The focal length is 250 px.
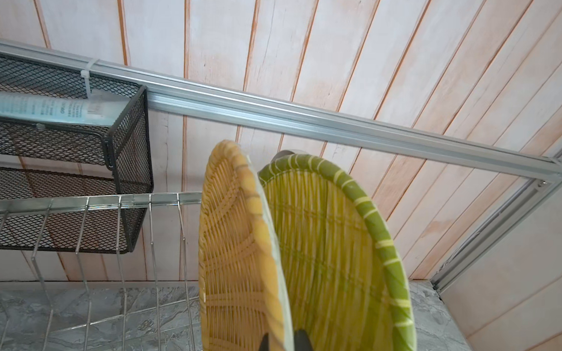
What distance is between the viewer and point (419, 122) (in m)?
0.42

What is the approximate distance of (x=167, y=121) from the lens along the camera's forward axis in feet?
1.15

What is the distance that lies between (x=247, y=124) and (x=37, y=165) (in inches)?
11.34

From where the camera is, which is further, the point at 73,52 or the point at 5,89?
the point at 73,52

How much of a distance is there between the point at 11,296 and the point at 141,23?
479mm

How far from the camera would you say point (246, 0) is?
0.979ft

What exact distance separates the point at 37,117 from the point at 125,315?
0.36 meters

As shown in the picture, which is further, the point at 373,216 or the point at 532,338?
the point at 532,338

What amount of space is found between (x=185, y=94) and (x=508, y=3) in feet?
1.38

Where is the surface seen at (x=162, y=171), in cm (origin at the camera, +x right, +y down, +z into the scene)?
(-18.0, -0.4, 39.0)

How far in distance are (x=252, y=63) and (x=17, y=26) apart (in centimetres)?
23.9

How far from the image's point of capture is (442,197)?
1.731 feet

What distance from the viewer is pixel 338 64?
0.35 m

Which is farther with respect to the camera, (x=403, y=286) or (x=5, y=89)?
(x=5, y=89)

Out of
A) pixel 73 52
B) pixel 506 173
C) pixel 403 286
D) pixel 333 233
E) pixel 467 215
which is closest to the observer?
pixel 403 286

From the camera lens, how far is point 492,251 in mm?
592

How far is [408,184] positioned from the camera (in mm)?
492

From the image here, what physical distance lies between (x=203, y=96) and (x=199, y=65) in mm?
42

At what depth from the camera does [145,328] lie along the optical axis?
430mm

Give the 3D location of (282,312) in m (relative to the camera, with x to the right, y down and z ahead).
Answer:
(0.000, 0.037, 0.070)

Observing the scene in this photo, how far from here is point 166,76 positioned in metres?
0.31

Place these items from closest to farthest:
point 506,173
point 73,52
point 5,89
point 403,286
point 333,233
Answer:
point 403,286 → point 333,233 → point 5,89 → point 73,52 → point 506,173

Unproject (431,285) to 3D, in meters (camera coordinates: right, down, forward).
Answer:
(0.418, 0.286, 0.671)
